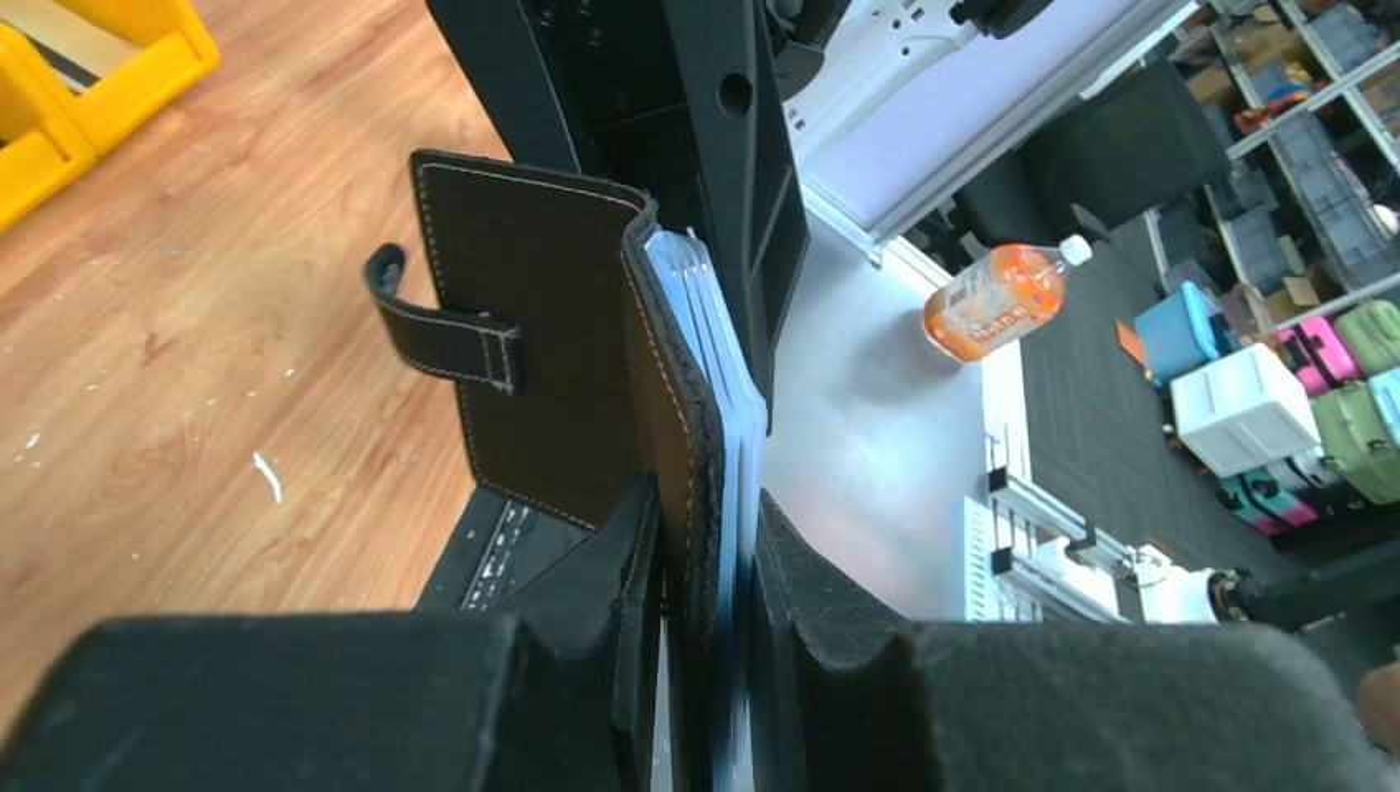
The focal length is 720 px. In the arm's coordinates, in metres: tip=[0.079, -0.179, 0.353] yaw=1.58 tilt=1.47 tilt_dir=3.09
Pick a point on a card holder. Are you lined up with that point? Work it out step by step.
Card holder: pixel (552, 339)
Going straight down, the gripper lands at: (378, 714)
Error right in the image ≈ -0.032 m (as if seen from straight overhead; perspective puts the point's pixel right of the landing spot)
Error up in the image ≈ 0.041 m
Image right, in the arm's axes = (cos(yaw), sin(yaw)) = (cos(1.58), sin(1.58)) = (-0.009, 1.000)
Image up, in the arm's axes = (-sin(yaw), cos(yaw)) = (-1.000, -0.009)
Move = error right × image right + error up × image up = -0.032 × (-0.009, 1.000) + 0.041 × (-1.000, -0.009) = (-0.041, -0.032) m
Goal = tip + move = (0.079, -0.179) + (-0.041, -0.032) = (0.038, -0.211) m
Length of the move = √((-0.041)² + (-0.032)²) = 0.052 m
Lined up (within 0.02 m)? 0.052 ≥ 0.02, so no
